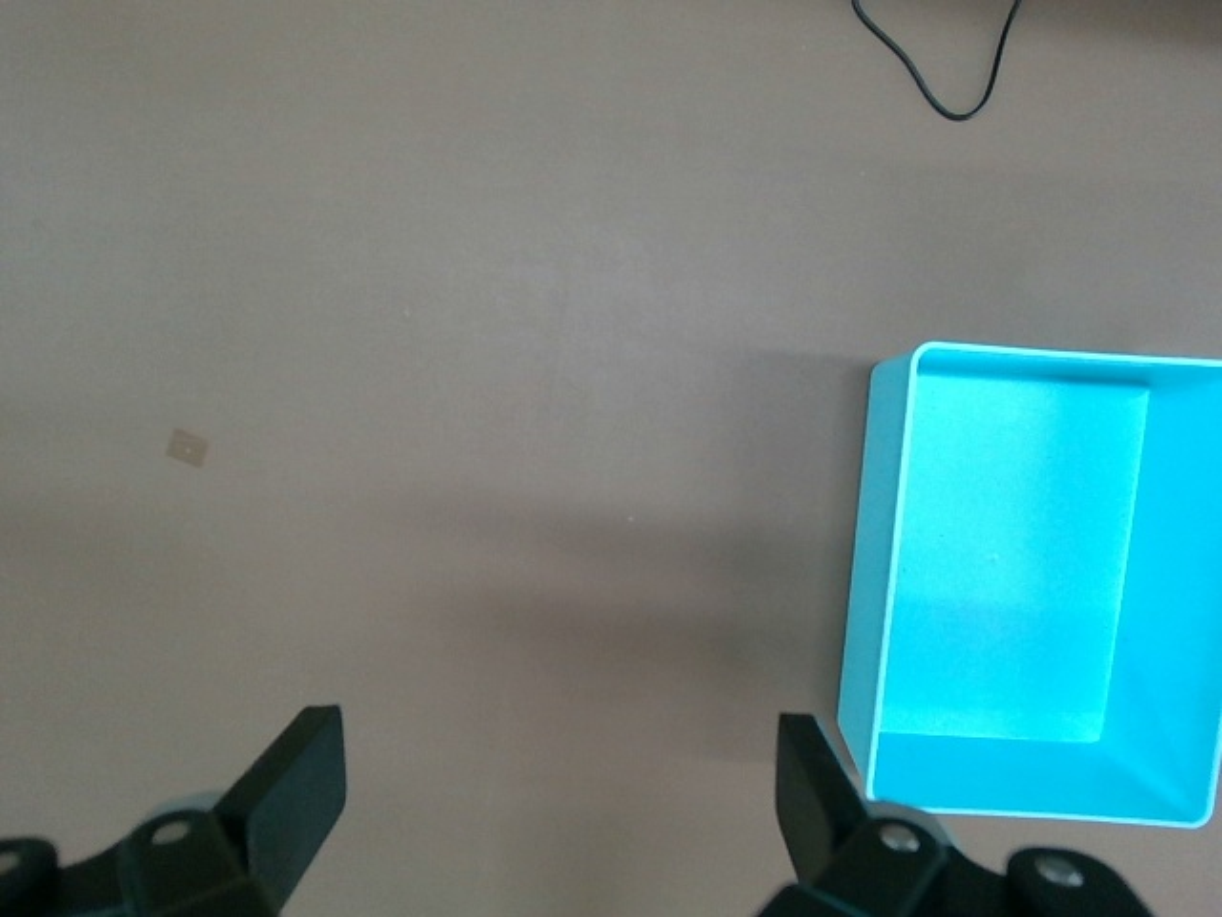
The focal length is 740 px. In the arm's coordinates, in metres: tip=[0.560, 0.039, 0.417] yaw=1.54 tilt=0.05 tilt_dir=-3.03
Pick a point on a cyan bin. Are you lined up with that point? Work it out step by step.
Cyan bin: at (873, 574)
Going straight down, the gripper lands at: (600, 500)
Offset right in the picture ≈ 0.196 m
Offset up in the picture ≈ -0.049 m
Picture right, in the arm's axes = (cos(yaw), sin(yaw)) = (cos(1.54), sin(1.54)) = (0.031, 1.000)
Picture up, in the arm's axes = (-sin(yaw), cos(yaw)) = (-1.000, 0.031)
Move = offset right × picture right + offset up × picture up = 0.196 × (0.031, 1.000) + (-0.049) × (-1.000, 0.031) = (0.055, 0.194) m
Target = tip + move = (0.560, 0.039) + (0.055, 0.194) = (0.615, 0.233) m
Length of the move = √(0.055² + 0.194²) = 0.202 m
Lined up (within 0.02 m)? 0.202 ≥ 0.02, so no
